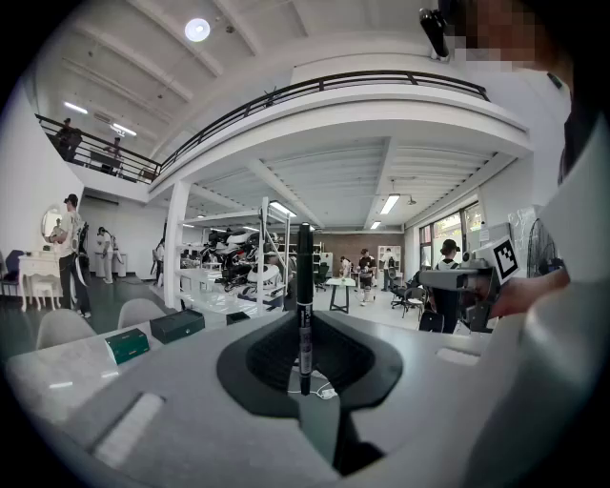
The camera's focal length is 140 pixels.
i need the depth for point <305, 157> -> 2.11 m.
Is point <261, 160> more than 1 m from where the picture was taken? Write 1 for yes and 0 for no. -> 1
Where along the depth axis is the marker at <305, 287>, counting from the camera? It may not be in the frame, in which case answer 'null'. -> 0.10 m.
